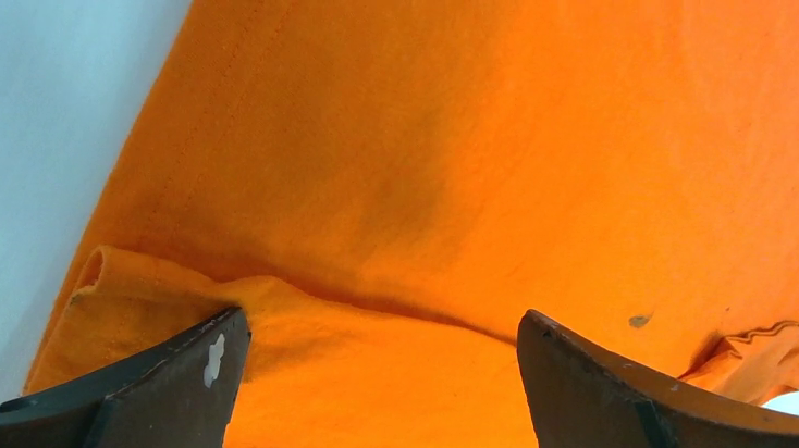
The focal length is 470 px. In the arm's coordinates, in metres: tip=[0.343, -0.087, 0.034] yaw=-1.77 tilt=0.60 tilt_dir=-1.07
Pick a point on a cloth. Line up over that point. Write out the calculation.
Cloth: pixel (410, 169)
Where the gripper would land: (347, 290)
Error right in the picture: about 0.024 m
Error up in the picture: about 0.041 m
Picture right, in the arm's axes = (cos(yaw), sin(yaw)) = (cos(-1.77), sin(-1.77)) = (-0.198, -0.980)
Picture up, in the arm's axes = (-sin(yaw), cos(yaw)) = (0.980, -0.198)
Move = error right * picture right + error up * picture up = 0.024 * (-0.198, -0.980) + 0.041 * (0.980, -0.198) = (0.035, -0.032) m
Goal = tip + move = (0.343, -0.087) + (0.035, -0.032) = (0.378, -0.119) m
Distance to move = sqrt(0.035^2 + (-0.032)^2) = 0.047 m
Lined up before moving (within 0.02 m)? 0.047 >= 0.02, so no
